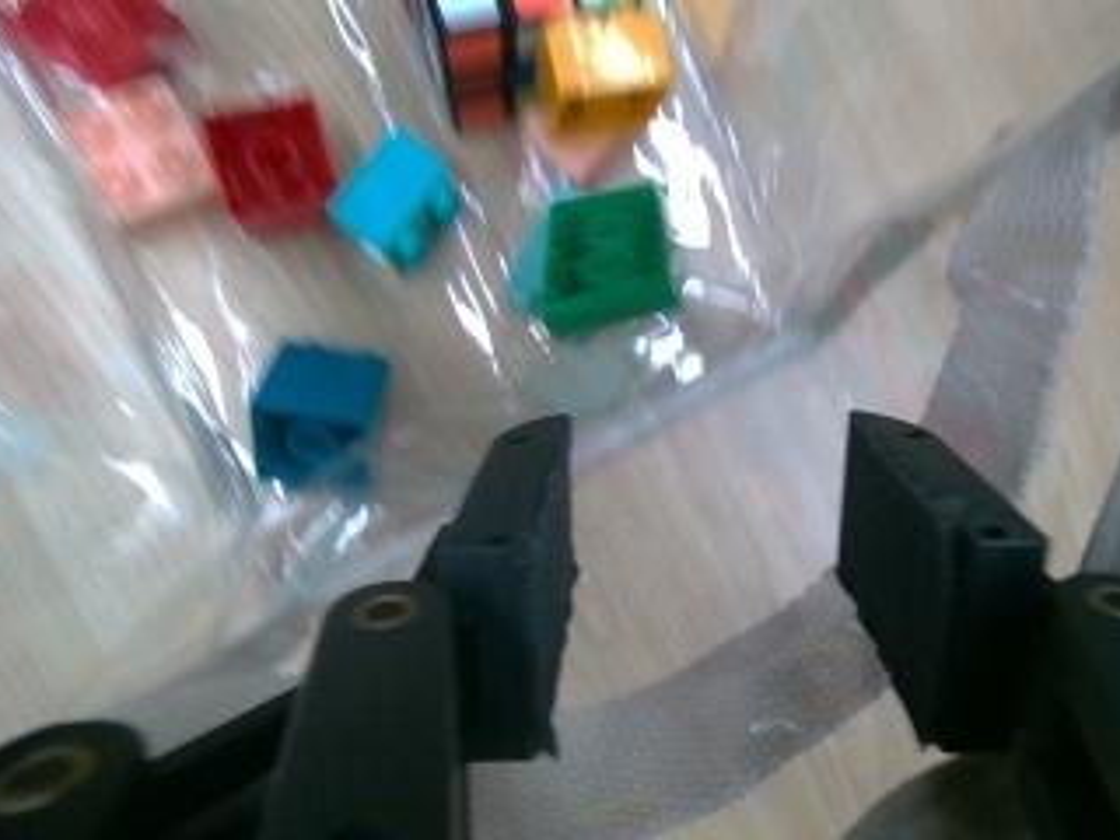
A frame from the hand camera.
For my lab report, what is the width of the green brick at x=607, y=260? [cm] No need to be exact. 4 cm
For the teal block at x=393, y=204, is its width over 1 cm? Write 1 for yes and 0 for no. 1
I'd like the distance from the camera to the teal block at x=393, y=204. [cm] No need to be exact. 21 cm
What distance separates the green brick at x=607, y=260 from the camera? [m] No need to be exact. 0.23 m
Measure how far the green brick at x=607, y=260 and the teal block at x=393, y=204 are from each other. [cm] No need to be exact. 6 cm
